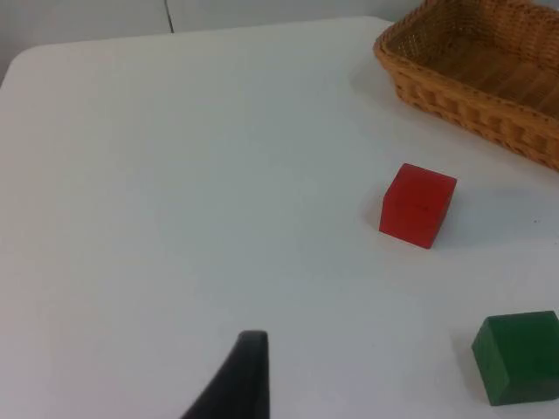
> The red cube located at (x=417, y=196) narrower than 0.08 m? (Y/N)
Y
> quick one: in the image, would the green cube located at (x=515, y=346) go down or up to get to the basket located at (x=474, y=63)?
up
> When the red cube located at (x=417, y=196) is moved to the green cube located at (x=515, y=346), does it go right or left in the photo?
right
